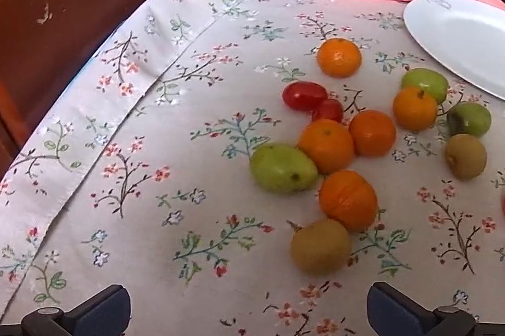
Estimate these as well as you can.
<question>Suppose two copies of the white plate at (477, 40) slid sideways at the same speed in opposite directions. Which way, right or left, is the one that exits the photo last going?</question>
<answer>Left</answer>
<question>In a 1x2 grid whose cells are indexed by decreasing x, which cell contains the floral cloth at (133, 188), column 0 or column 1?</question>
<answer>Column 1</answer>
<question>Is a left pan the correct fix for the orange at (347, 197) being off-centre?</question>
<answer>No</answer>
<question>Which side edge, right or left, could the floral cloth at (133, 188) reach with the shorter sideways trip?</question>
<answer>Left</answer>
